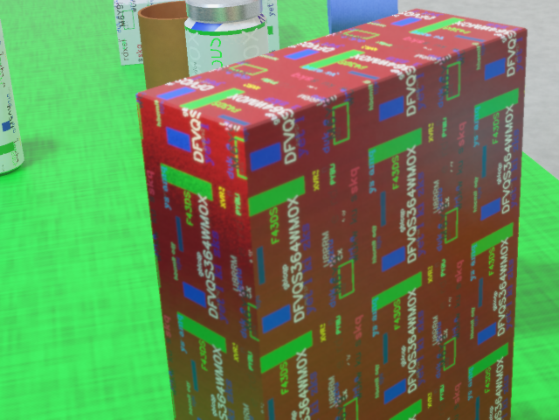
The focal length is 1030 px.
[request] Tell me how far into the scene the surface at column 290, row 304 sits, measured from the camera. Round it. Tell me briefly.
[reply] 37 cm, roughly.
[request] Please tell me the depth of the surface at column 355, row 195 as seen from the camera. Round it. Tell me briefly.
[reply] 38 cm.
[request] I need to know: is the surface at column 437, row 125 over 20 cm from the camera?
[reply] yes
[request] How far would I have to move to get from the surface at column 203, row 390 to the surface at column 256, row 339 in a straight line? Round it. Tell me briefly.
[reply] About 5 cm apart.
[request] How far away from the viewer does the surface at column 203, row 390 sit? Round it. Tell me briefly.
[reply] Approximately 41 cm.
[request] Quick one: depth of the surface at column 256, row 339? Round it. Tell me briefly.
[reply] About 37 cm.
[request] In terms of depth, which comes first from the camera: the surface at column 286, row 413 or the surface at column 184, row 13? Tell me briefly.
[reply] The surface at column 286, row 413 is nearer the lens.
